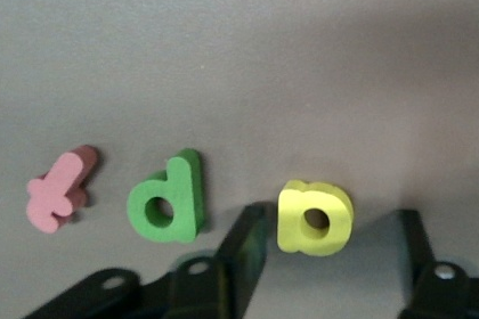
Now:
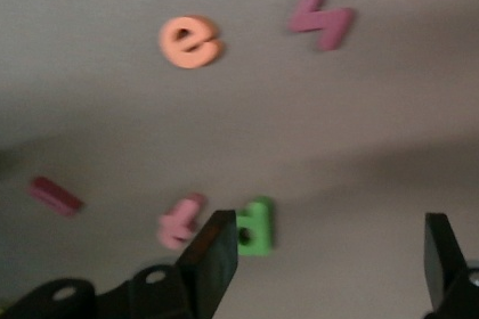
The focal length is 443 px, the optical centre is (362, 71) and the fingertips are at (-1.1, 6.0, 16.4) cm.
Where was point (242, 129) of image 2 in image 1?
[153, 38]
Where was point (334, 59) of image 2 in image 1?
out of view
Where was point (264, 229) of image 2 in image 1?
[190, 200]
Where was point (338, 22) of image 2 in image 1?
out of view
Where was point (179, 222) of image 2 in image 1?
[61, 191]
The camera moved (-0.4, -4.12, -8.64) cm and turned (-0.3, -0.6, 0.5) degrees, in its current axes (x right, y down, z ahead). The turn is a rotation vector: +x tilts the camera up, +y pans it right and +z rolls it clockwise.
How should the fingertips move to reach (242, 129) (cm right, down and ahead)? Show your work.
Match in image 1: (153, 38)
Lens distortion: small
With the camera's turn undone = (153, 38) rotated by (0.3, 0.6, -0.5) degrees = (158, 38)
Disparity in y = 38 − 129 = -91 px
Pixels from centre = 38 − 71 = -33 px
Depth = (focal length × move down − pixels from centre × move ahead) ÷ disparity = (443 × (-4.12) − (-33) × (-8.64)) ÷ (-91) = (-1825.16 − 285.12) ÷ (-91) = -2110.28 ÷ (-91) = 23.2 cm
Right of the camera = (x − centre x) × depth ÷ focal length = (242 − 362) × 23.2 ÷ 443 = -6.3 cm
Down from the camera = (y − centre y) × depth ÷ focal length = (129 − 71) × 23.2 ÷ 443 = 3.0 cm
From the fingertips = (right, down, depth) − fingertips = (-6.3, 3.0, 23.2) − (-1.1, 6.0, 16.4) = (-5.2, -3.0, 6.8) cm
Is that point where the fingertips would close? no
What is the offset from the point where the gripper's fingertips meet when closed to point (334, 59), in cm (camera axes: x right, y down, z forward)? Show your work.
Match in image 1: out of view, so can't triangulate
Depth ≈ 21.8 cm
Right of the camera = (x − centre x) × depth ÷ focal length = (334 − 362) × 21.8 ÷ 443 = -1.4 cm
Down from the camera = (y − centre y) × depth ÷ focal length = (59 − 71) × 21.8 ÷ 443 = -0.6 cm
From the fingertips = (right, down, depth) − fingertips = (-1.4, -0.6, 21.8) − (-1.1, 6.0, 16.4) = (-0.3, -6.6, 5.4) cm
Is that point where the fingertips would close? no
